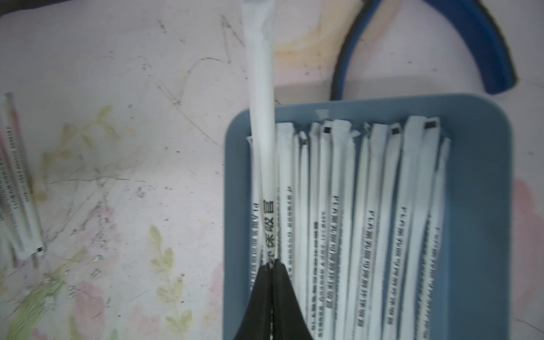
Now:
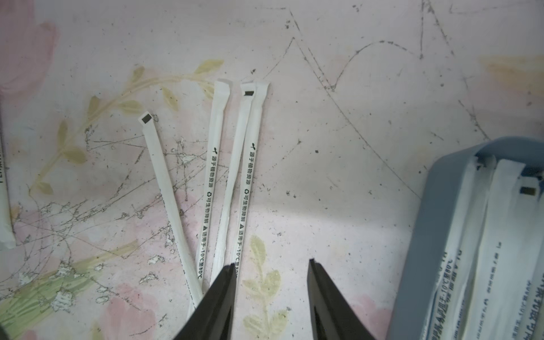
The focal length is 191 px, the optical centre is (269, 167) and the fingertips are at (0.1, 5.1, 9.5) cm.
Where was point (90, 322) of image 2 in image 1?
[67, 314]
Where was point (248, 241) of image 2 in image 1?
[149, 230]
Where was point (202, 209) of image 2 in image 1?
[118, 214]
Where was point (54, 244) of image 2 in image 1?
[39, 262]
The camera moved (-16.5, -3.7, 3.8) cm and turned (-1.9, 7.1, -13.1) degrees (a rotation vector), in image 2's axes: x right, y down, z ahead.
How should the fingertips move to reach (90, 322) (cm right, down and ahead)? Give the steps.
In image 1: (67, 314)
Lens distortion: small
Without the rotation = (67, 314) rotated by (1.9, -7.1, 13.1) degrees = (-19, 269)
Disparity in x = -19 - 90 = -109 px
Pixels from centre = -19 - 269 = -288 px
Depth = (focal length × move right - pixels from centre × move ahead) / disparity = (191 × (-16.5) - (-288) × 3.8) / (-109) = (-3151.5 - (-1094.4)) / (-109) = -2057.1 / (-109) = 18.9 cm
Right of the camera ≈ -17.8 cm
Down from the camera ≈ 14.4 cm
Offset = (right, down, depth) - fingertips = (-17.8, 14.4, 18.9) - (0.1, 5.1, 9.5) = (-17.9, 9.3, 9.4) cm
Between the fingers? no
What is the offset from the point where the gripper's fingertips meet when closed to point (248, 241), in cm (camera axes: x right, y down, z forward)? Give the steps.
In image 1: (149, 230)
Lens distortion: small
Without the rotation = (149, 230) rotated by (1.9, -7.1, 13.1) degrees = (102, 195)
Disparity in x = 102 - 248 = -146 px
Pixels from centre = 102 - 269 = -167 px
Depth = (focal length × move right - pixels from centre × move ahead) / disparity = (191 × (-16.5) - (-167) × 3.8) / (-146) = (-3151.5 - (-634.6)) / (-146) = -2516.9 / (-146) = 17.2 cm
Right of the camera ≈ -1.8 cm
Down from the camera ≈ 6.2 cm
Offset = (right, down, depth) - fingertips = (-1.8, 6.2, 17.2) - (0.1, 5.1, 9.5) = (-1.9, 1.1, 7.7) cm
Between the fingers? no
